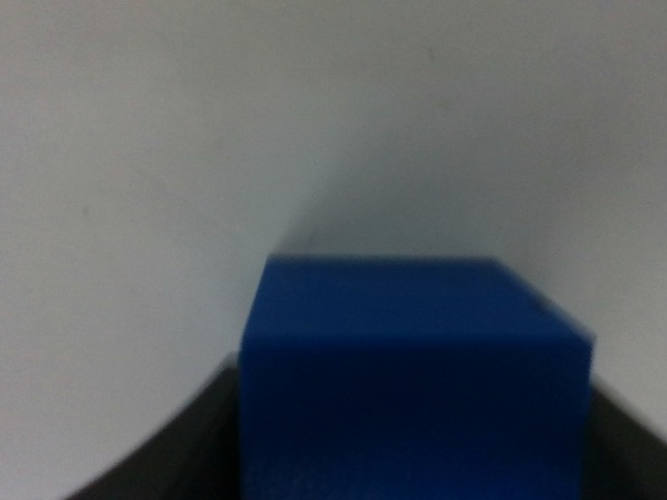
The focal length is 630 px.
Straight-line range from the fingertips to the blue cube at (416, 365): 0.029 metres.
